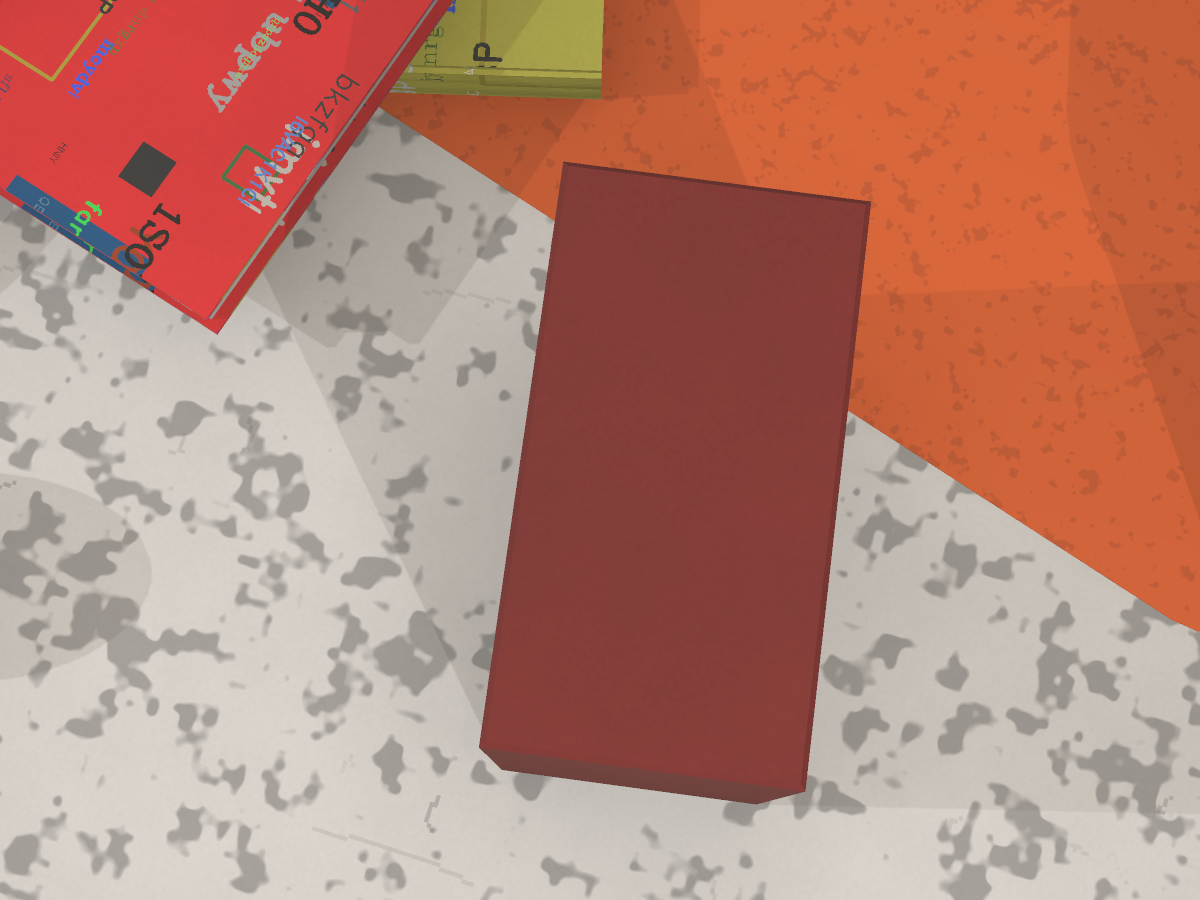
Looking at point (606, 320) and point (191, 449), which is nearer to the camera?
point (606, 320)

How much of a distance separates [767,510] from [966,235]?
0.342 feet

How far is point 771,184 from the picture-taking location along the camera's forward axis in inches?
13.49

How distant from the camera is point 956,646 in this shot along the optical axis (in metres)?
0.33

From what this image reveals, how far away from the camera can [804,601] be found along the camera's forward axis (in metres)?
0.25

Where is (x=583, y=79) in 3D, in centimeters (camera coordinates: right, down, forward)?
(-0.3, -6.3, 33.7)

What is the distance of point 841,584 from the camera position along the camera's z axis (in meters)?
0.33

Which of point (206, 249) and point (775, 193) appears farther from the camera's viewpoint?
point (206, 249)

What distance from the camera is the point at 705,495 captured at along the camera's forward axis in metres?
0.26

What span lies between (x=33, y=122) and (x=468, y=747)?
0.404ft

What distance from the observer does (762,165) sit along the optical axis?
343 millimetres

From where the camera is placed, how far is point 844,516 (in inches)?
13.06

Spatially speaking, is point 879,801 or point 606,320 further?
point 879,801

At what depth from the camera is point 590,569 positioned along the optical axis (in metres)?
0.26

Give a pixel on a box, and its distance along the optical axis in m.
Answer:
(678,487), 0.257 m

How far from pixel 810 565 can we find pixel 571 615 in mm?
31

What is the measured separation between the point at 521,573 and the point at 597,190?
0.171ft

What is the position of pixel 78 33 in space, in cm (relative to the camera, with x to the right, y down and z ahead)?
(-8.5, -6.8, 32.5)
